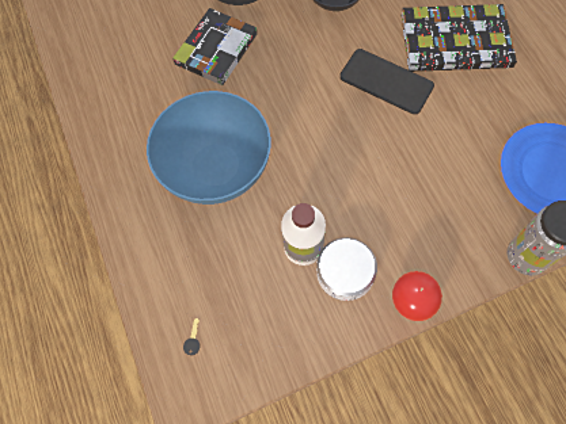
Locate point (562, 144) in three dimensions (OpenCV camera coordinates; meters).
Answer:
(0.443, -0.107, 0.926)

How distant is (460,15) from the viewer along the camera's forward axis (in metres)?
1.010

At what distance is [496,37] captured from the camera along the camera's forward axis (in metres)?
0.991

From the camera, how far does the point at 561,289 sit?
1633 millimetres

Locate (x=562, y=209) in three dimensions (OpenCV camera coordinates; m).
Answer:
(0.350, -0.003, 0.737)

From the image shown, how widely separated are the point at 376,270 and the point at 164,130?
0.380 metres

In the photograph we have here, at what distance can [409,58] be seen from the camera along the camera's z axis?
39.16 inches

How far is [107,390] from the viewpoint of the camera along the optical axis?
5.202 ft

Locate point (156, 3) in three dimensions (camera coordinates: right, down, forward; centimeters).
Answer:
(-22.8, -37.7, 106.3)

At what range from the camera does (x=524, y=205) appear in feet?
2.901

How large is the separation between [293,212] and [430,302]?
0.721 ft

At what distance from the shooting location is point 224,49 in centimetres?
99.7

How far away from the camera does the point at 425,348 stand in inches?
62.64

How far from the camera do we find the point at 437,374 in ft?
5.141

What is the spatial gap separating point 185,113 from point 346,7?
341 mm
